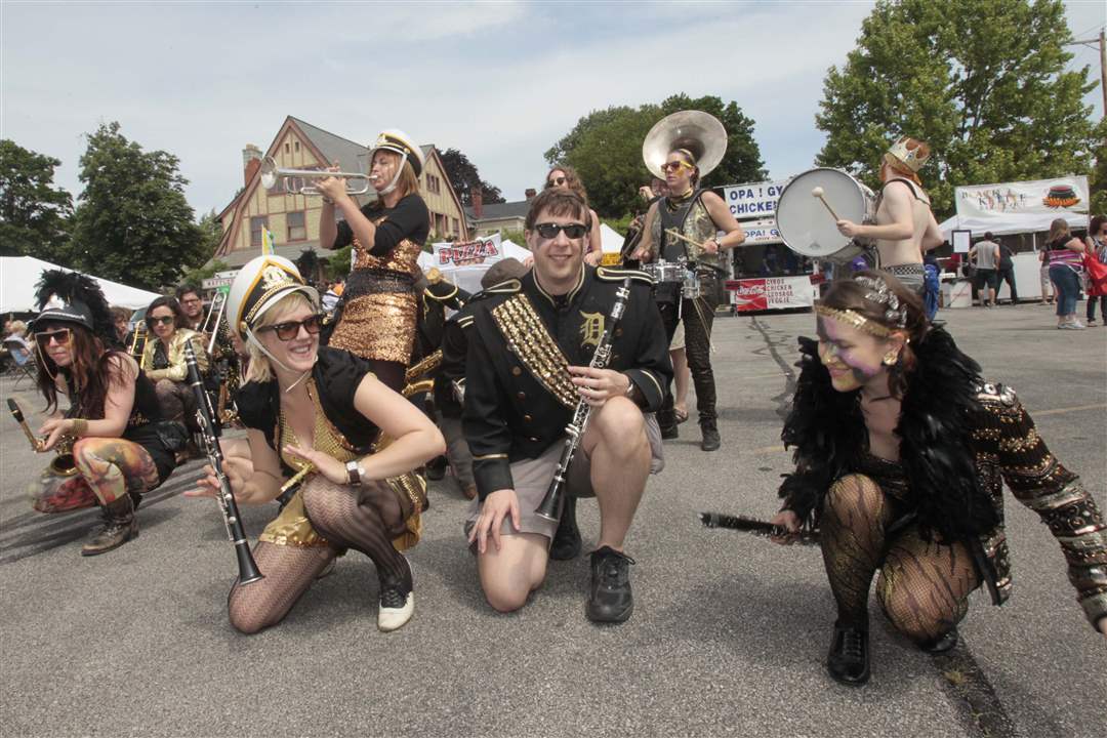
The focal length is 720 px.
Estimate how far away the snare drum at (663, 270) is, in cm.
425.0
